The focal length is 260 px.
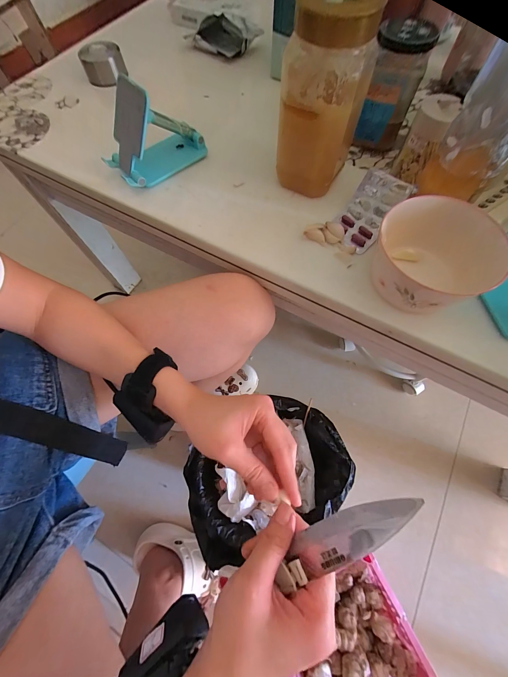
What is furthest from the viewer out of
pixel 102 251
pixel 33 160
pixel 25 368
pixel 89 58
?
pixel 102 251

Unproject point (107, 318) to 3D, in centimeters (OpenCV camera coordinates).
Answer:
(-15.8, -2.1, 28.4)

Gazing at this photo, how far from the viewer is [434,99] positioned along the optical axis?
0.292 metres

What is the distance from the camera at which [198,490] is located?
1.350 feet

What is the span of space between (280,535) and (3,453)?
27.3cm

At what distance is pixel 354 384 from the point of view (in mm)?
714

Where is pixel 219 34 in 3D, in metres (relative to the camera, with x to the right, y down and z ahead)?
(-0.062, -0.543, 0.467)

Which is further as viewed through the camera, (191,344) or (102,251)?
(102,251)

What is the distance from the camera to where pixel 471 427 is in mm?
682

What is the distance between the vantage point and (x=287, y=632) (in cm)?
15.8

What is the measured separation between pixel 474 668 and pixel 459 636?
0.161 ft

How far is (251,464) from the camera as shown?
8.33 inches

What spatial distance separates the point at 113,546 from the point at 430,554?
0.708 meters

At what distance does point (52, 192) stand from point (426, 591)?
1.122 metres

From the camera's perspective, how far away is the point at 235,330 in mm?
308

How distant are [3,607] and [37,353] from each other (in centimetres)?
24.2

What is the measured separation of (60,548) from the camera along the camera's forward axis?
11.81 inches

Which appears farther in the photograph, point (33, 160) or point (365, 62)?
point (33, 160)

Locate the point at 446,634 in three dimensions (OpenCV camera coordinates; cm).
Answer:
(39.7, 61.0, 53.9)

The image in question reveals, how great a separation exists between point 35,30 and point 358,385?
2.080m

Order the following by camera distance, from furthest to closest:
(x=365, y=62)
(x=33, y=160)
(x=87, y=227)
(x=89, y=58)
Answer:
1. (x=87, y=227)
2. (x=89, y=58)
3. (x=33, y=160)
4. (x=365, y=62)

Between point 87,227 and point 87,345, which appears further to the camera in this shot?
point 87,227

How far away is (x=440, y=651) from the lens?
1.726ft
